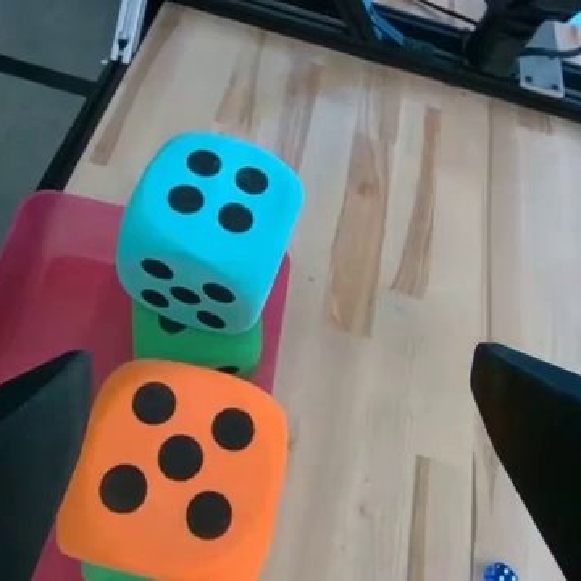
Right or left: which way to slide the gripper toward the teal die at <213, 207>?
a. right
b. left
b.

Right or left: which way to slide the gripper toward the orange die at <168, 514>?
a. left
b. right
a.

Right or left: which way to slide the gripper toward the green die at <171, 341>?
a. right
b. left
b.

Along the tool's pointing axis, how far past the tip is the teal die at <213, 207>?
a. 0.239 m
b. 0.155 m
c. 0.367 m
b.

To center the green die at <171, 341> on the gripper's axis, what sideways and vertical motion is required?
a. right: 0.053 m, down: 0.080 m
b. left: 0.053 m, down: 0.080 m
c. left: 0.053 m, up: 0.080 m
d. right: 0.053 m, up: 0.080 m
b.

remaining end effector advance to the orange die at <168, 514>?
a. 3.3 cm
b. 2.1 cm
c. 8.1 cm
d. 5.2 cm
d.

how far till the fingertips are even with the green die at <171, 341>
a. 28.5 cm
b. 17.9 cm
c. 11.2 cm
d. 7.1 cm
b.

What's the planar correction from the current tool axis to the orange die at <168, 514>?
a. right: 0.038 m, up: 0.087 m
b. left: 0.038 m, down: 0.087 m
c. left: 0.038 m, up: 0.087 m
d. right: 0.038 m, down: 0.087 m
b.

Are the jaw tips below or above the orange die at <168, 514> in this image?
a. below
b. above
b.

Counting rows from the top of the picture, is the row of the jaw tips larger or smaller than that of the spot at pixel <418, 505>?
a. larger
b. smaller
b.

